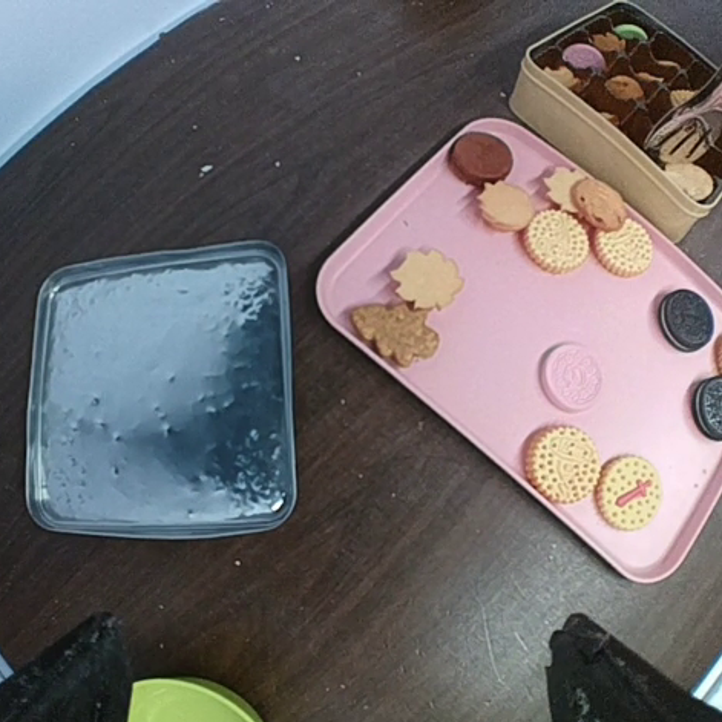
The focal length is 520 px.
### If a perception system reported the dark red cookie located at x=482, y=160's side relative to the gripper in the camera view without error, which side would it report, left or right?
Right.

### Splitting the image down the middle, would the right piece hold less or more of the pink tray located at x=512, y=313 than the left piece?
More.

